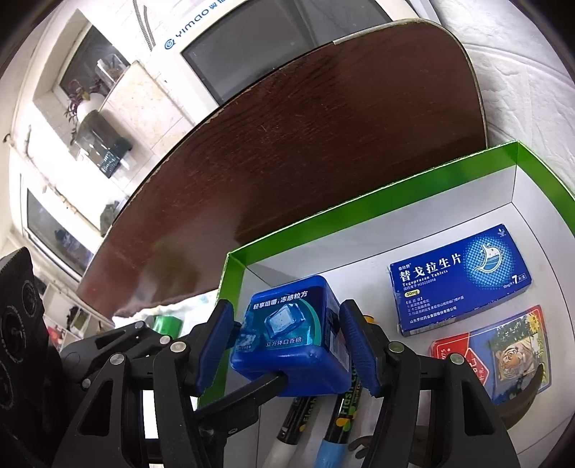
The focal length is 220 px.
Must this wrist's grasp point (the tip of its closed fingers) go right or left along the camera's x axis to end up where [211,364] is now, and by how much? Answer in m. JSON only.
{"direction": "left", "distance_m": 0.031}

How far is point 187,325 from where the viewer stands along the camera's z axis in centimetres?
29.0

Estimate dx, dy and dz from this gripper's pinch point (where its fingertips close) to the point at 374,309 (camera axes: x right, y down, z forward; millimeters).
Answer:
(69, 14, 31)

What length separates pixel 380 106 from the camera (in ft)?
0.353

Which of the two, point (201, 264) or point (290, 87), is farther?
point (201, 264)

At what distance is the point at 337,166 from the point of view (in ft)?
0.465

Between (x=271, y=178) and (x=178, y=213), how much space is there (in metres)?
0.093

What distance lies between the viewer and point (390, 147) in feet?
0.415

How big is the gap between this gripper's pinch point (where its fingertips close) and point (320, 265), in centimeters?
8.1

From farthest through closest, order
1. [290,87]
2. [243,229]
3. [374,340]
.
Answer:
[243,229] → [290,87] → [374,340]

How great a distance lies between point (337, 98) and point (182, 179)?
0.128 meters

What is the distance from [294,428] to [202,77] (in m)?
0.280

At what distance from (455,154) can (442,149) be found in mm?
14

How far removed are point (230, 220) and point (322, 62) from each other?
141 mm

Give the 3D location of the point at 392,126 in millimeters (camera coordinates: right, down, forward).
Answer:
(69, -77, 116)

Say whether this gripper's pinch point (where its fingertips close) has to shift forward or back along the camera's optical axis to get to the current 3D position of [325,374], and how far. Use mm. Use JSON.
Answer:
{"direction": "back", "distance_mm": 38}

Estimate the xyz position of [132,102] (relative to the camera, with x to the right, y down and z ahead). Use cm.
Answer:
(-51.9, -48.1, 49.0)

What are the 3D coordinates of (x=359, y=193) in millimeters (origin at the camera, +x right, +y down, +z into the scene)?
(55, -39, 155)

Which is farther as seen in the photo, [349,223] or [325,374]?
[349,223]

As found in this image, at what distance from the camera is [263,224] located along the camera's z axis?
0.603 ft

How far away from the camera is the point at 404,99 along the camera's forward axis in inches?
3.98

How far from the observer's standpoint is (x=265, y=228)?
0.612ft

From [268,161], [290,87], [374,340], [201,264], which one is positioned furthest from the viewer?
[201,264]

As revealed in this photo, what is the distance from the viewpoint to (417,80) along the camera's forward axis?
9.0 cm

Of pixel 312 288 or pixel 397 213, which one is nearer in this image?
pixel 312 288

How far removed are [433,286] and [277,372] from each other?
0.114m

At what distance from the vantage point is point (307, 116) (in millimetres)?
119
